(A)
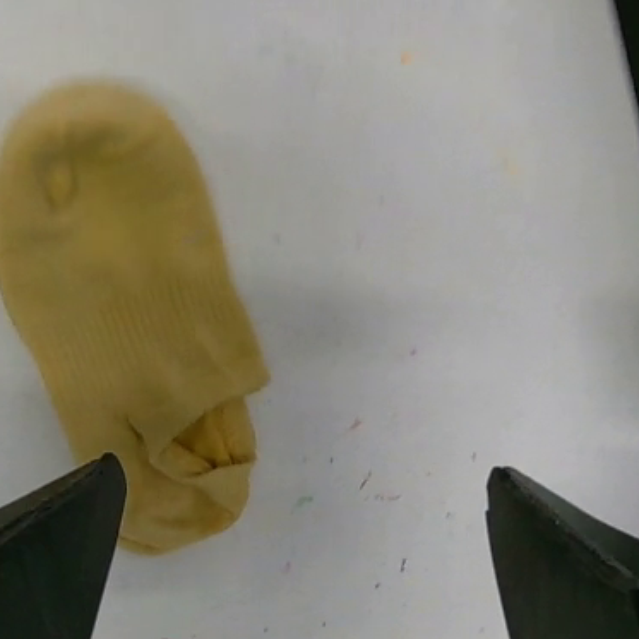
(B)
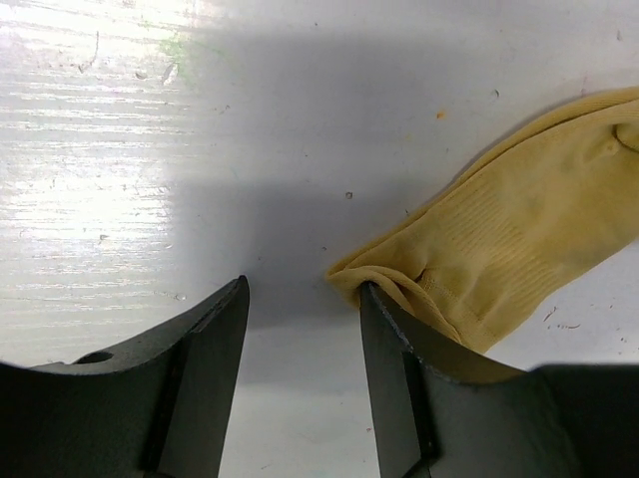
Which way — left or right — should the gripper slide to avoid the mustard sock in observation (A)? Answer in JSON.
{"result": "right"}

